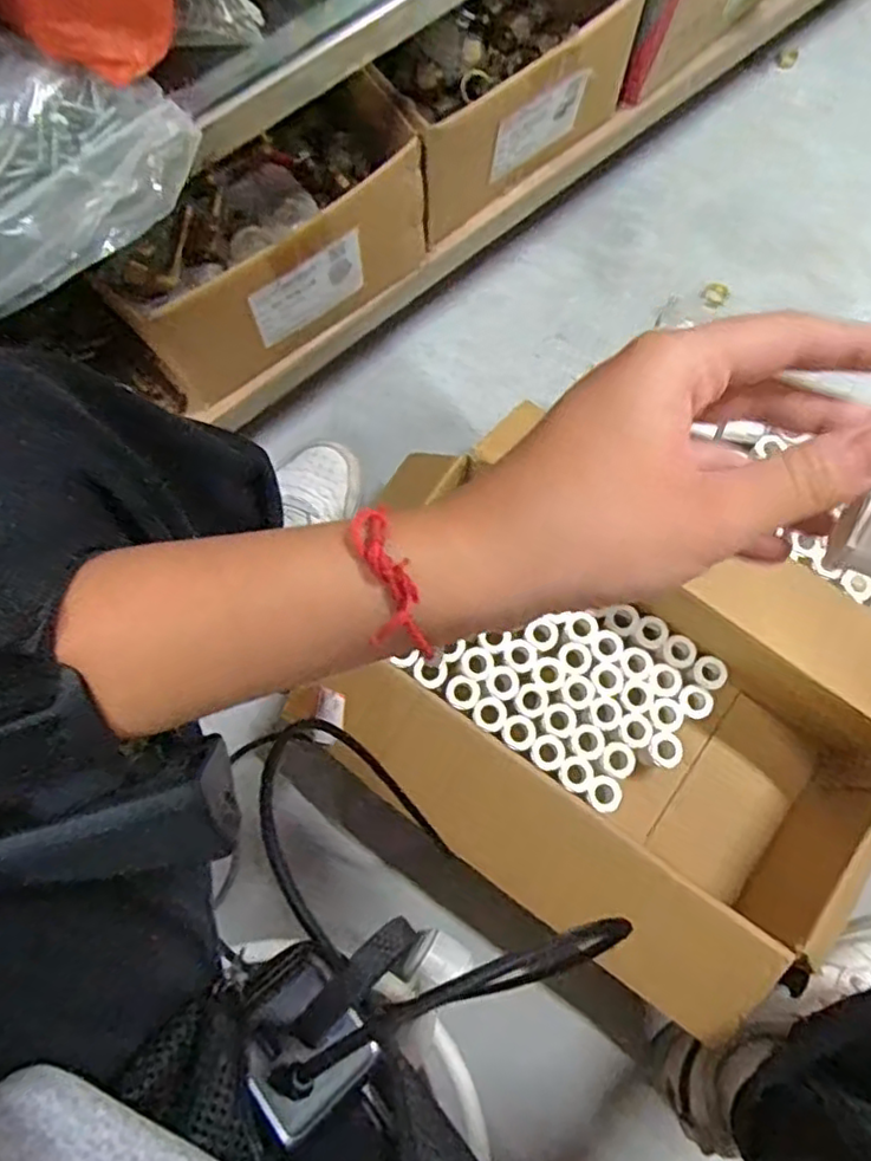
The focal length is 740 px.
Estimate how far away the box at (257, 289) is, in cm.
52.8
